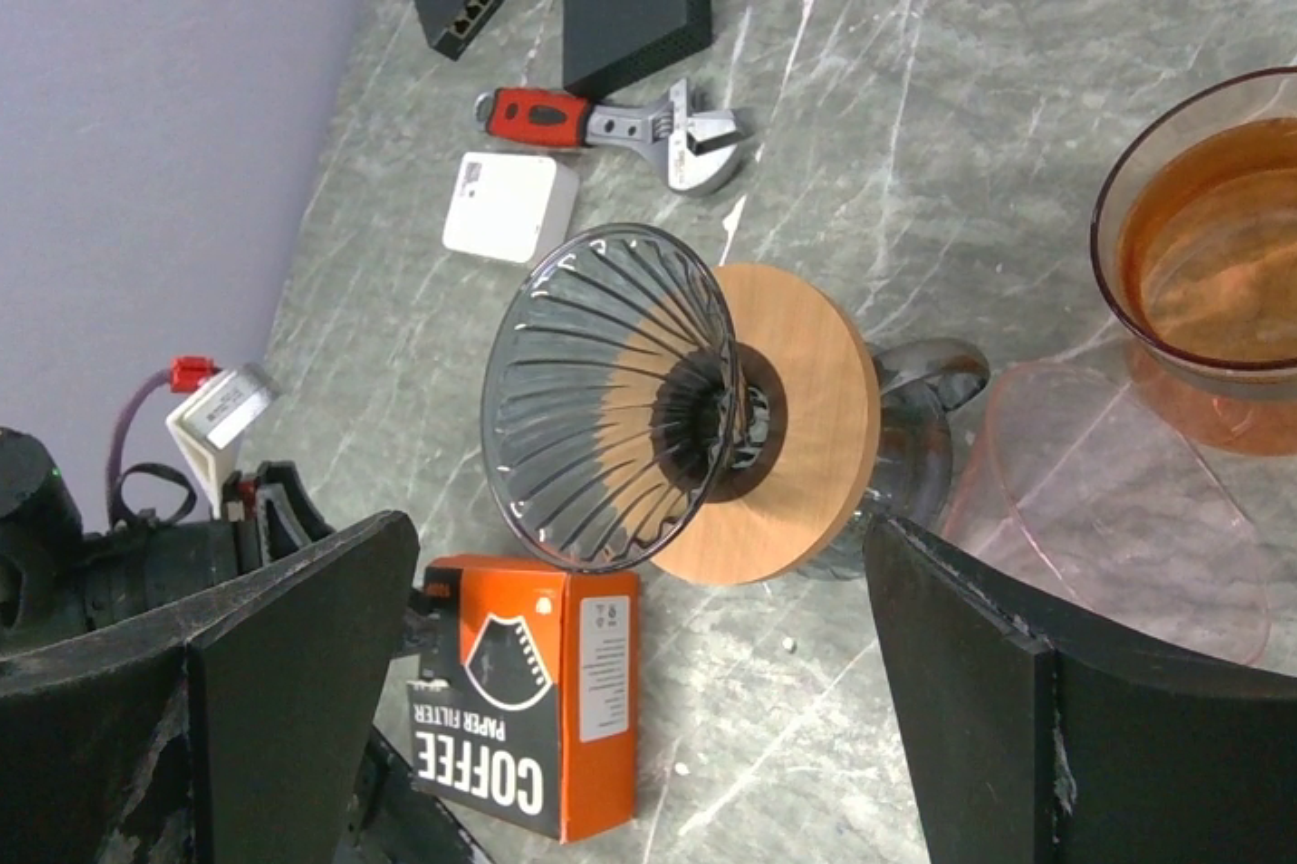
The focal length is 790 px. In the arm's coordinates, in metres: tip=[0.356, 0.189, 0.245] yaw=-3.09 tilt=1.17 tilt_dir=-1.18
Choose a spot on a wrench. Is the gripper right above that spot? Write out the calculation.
Wrench: pixel (685, 140)
Where the gripper would land: (1005, 556)
Error right in the image ≈ -0.147 m
Error up in the image ≈ 0.233 m
Image right, in the arm's axes = (cos(yaw), sin(yaw)) = (cos(-3.09), sin(-3.09)) = (-0.999, -0.052)
Image up, in the arm's axes = (-sin(yaw), cos(yaw)) = (0.052, -0.999)
Move = error right × image right + error up × image up = -0.147 × (-0.999, -0.052) + 0.233 × (0.052, -0.999) = (0.159, -0.225) m
Goal = tip + move = (0.356, 0.189) + (0.159, -0.225) = (0.515, -0.036) m
Distance to move = √(0.159² + (-0.225)²) = 0.276 m
Lined up (within 0.02 m)? 0.276 ≥ 0.02, so no
